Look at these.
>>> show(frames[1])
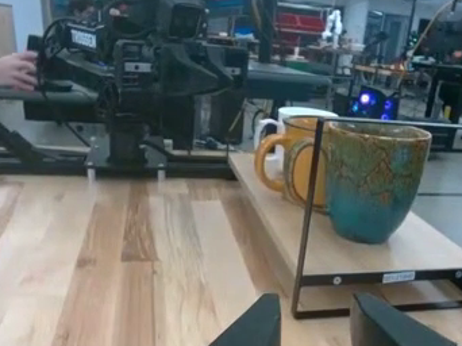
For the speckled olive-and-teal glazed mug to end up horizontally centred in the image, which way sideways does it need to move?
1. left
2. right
1
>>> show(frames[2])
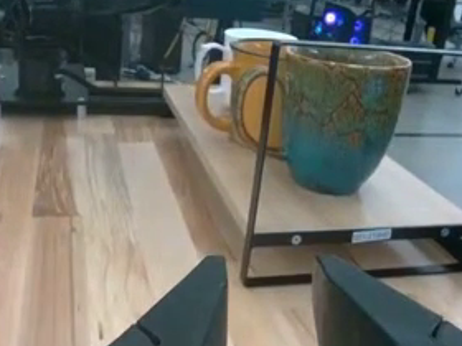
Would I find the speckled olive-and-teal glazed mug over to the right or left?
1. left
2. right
2
